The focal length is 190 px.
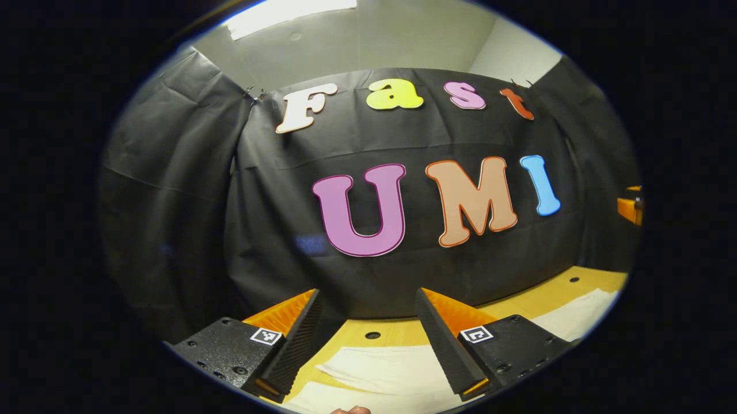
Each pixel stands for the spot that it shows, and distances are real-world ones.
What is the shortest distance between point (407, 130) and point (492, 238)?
514mm

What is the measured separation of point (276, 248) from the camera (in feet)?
1.945

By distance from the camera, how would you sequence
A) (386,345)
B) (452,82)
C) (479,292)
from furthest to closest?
(452,82) → (479,292) → (386,345)

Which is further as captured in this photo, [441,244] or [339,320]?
[339,320]

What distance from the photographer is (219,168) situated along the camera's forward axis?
567mm

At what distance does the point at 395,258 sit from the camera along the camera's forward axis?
0.539 meters

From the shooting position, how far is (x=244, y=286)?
0.551 meters

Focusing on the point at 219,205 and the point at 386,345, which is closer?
the point at 386,345

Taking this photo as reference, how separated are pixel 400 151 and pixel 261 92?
946 millimetres

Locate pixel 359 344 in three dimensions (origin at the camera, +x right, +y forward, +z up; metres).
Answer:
(-0.027, 0.448, -0.490)

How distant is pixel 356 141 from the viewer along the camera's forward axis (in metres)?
0.591

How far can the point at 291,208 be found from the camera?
59.6 centimetres

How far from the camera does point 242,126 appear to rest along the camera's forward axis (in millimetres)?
674

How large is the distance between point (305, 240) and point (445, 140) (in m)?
0.611

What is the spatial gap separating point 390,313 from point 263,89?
1.503 m

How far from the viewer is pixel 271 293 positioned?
56.7 centimetres

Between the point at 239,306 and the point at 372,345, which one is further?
the point at 239,306

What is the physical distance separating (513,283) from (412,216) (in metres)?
0.515

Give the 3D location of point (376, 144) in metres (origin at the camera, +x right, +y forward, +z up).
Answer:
(0.028, 0.577, 0.250)

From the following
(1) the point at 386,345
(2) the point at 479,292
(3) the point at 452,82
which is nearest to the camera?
(1) the point at 386,345

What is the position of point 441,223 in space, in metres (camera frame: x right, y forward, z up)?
(0.221, 0.523, -0.043)

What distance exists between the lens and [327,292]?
594 mm

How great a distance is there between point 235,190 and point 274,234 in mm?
287
